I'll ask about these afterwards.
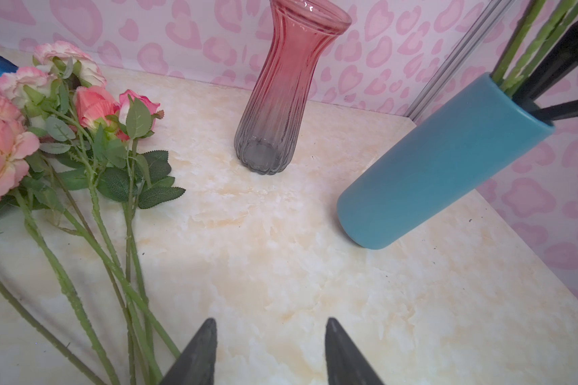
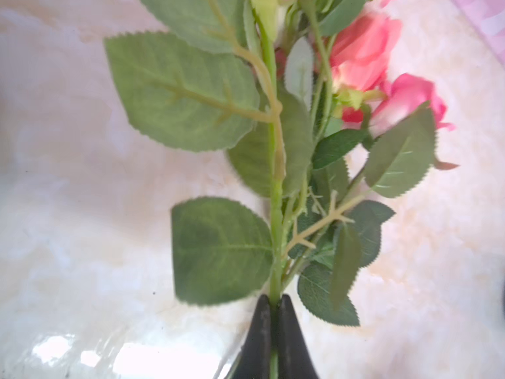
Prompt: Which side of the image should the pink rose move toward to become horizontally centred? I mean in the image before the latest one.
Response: Right.

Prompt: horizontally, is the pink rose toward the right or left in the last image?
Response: Right.

